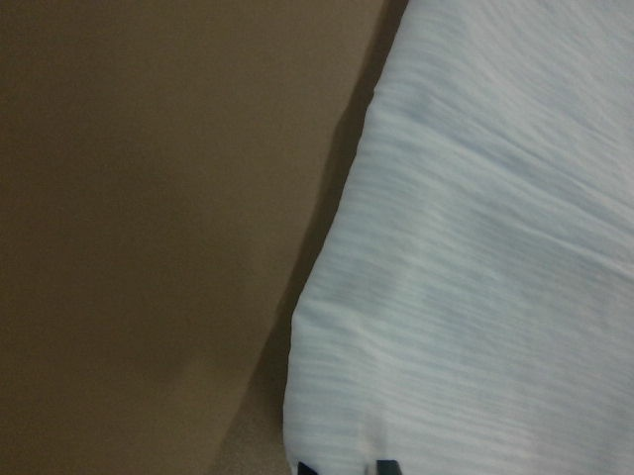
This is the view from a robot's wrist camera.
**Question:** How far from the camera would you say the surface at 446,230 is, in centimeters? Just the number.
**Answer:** 18.0

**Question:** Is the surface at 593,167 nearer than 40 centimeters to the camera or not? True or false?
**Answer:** True

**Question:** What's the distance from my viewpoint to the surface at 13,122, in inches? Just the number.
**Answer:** 5.7

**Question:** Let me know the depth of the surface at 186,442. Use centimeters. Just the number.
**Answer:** 16.0

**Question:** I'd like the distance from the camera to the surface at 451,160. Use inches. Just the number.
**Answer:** 7.0

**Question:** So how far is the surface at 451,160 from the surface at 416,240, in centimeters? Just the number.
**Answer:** 3.4

